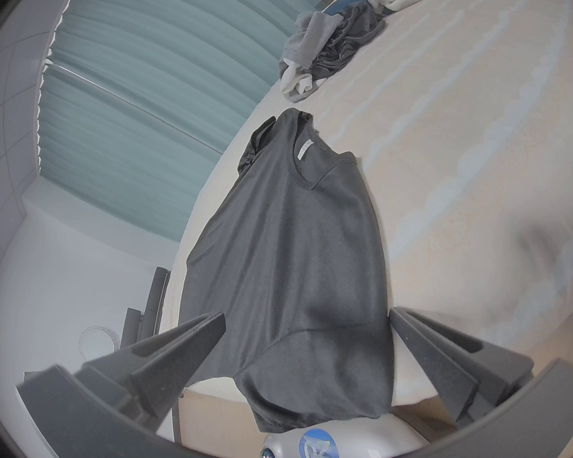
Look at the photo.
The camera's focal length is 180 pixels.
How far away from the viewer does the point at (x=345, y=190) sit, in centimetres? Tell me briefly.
Along the camera's viewing axis, the point at (x=345, y=190) is 14.4 centimetres out.
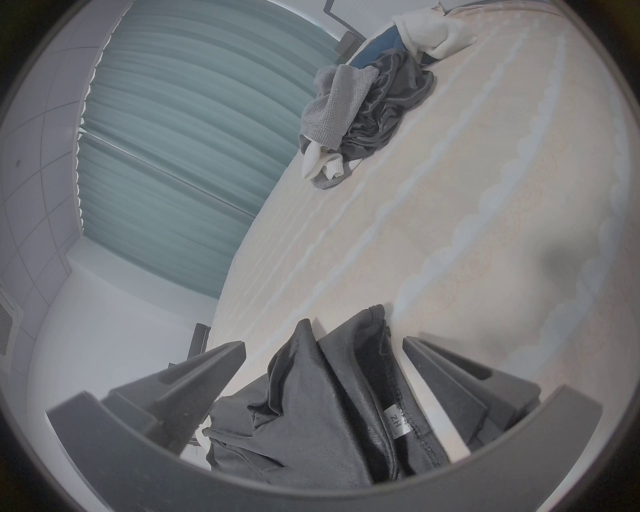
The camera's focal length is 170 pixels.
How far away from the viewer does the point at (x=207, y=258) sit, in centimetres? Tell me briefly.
Along the camera's viewing axis, the point at (x=207, y=258) is 190.1 centimetres out.
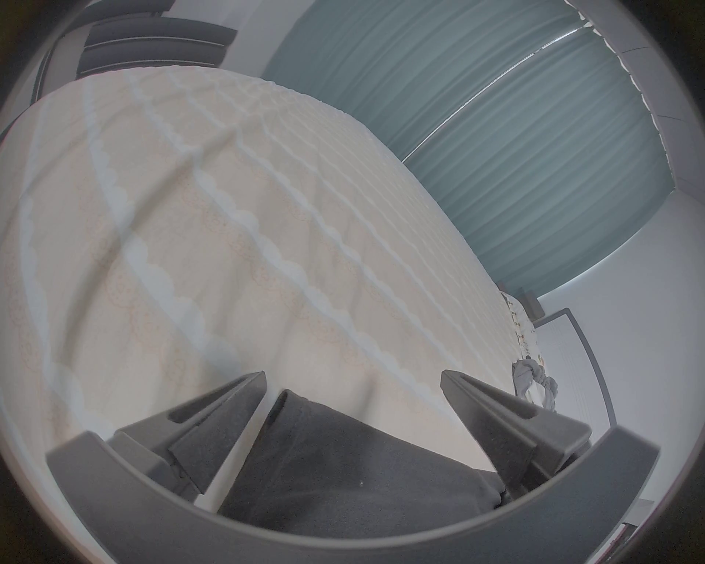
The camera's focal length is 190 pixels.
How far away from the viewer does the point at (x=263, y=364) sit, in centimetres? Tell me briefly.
Along the camera's viewing axis, the point at (x=263, y=364) is 10.0 centimetres out.
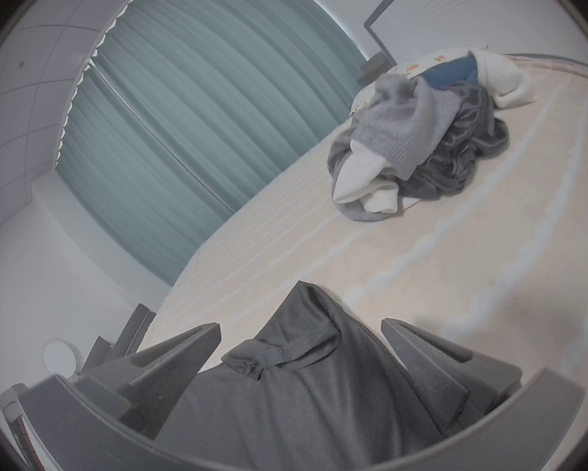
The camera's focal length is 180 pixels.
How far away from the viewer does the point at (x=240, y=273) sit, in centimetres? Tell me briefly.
Along the camera's viewing axis, the point at (x=240, y=273) is 40.4 centimetres out.
